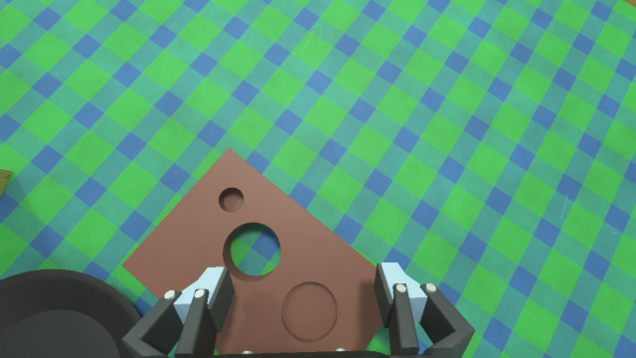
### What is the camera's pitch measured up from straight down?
10 deg

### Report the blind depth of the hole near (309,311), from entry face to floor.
0.5 cm

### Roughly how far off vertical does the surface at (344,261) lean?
90 deg

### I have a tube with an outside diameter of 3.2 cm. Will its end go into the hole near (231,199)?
No

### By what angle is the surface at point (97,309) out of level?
21 deg

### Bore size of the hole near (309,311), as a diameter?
4.0 cm

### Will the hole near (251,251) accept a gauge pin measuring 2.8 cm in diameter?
Yes

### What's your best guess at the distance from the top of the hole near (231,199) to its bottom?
1.1 cm

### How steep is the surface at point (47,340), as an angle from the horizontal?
0 deg

